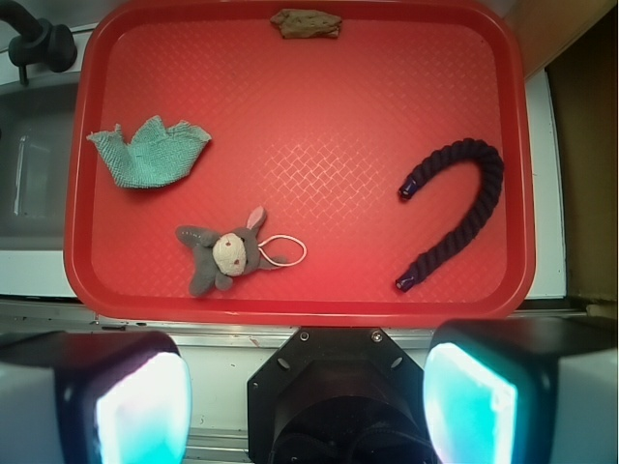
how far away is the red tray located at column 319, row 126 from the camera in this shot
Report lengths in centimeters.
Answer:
approx. 29.7 centimeters
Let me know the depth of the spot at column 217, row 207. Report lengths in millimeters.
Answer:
approx. 293 millimeters
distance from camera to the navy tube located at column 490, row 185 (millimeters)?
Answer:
approx. 282 millimeters
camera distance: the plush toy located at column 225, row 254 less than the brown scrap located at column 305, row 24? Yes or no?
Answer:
yes
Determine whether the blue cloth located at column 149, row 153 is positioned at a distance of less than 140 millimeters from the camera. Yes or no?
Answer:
no
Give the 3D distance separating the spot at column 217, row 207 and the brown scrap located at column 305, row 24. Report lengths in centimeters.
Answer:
approx. 19.4 centimeters
